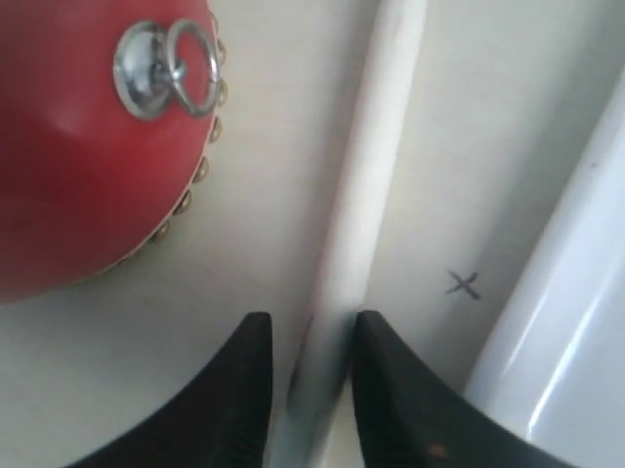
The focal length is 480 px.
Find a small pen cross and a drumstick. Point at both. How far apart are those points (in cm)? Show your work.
Small pen cross: at (464, 285), depth ≈ 13.1 cm
Drumstick: at (376, 166), depth ≈ 13.4 cm
Difference across the image ≈ 4.0 cm
Depth difference = 13.4 − 13.1 = 0.3 cm
Total distance = √(difference across the image² + depth difference²) = √(4.0² + 0.3²) = 4.0 cm
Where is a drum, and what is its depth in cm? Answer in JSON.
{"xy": [89, 166], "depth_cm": 10.0}
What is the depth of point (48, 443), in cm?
15.8
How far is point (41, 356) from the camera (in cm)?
16.6
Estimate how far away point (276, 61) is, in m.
0.166
